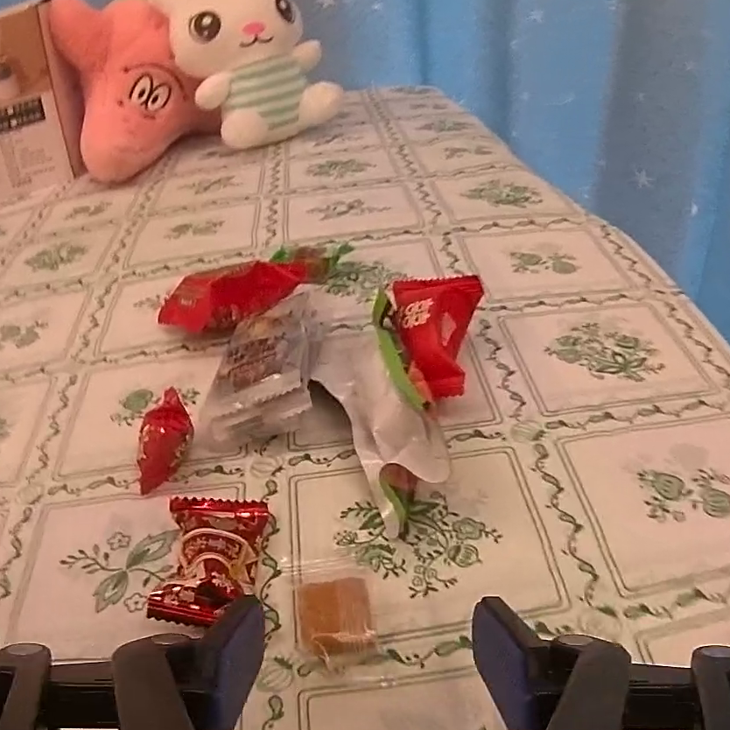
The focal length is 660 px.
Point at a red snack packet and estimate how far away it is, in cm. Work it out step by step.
Location: (166, 427)
Opposite edges: (157, 486), (173, 388)
Apparent size = sqrt((173 - 157)^2 + (486 - 388)^2) = 99 px
True size: about 3.9 cm
Depth = focal length * true size / apparent size = 660 * 3.9 / 99 = 26.0 cm
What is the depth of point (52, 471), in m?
0.253
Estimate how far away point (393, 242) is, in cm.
37.0
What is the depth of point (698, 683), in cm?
7.6
